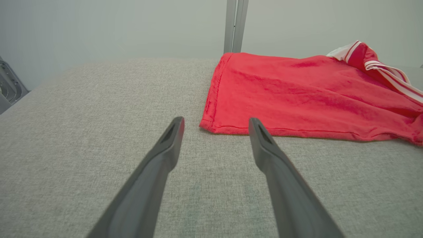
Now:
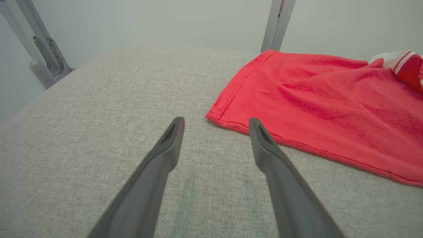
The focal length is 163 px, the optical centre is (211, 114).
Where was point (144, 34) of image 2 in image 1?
[106, 48]
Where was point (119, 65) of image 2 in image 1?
[74, 82]
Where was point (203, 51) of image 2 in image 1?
[160, 61]
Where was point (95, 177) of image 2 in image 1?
[50, 192]
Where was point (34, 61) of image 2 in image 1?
out of view
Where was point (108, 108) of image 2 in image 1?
[62, 126]
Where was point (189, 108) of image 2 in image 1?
[143, 116]
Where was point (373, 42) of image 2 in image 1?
[319, 38]
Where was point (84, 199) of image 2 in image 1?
[39, 213]
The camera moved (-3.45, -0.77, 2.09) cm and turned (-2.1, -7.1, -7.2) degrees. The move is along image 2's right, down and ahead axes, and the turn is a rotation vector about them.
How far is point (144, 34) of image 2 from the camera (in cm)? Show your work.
Same point in image 1: (106, 48)
Lens distortion: small
Without the rotation = (106, 48) rotated by (2.1, 7.1, 7.2) degrees = (140, 35)
Disparity in x = 140 - 144 = -4 px, too small to triangulate
Estimated depth ≈ 66.5 cm
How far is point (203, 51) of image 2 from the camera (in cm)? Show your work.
Same point in image 1: (160, 61)
Lens distortion: small
Without the rotation = (160, 61) rotated by (2.1, 7.1, 7.2) degrees = (188, 51)
Disparity in x = 188 - 203 = -15 px
Pixels from centre = 188 - 211 = -23 px
Depth = (focal length * move right - pixels from centre * move ahead) / disparity = (163 * (-3.45) - (-23) * 2.09) / (-15) = (-562.35 - (-48.07)) / (-15) = -514.28 / (-15) = 34.3 cm
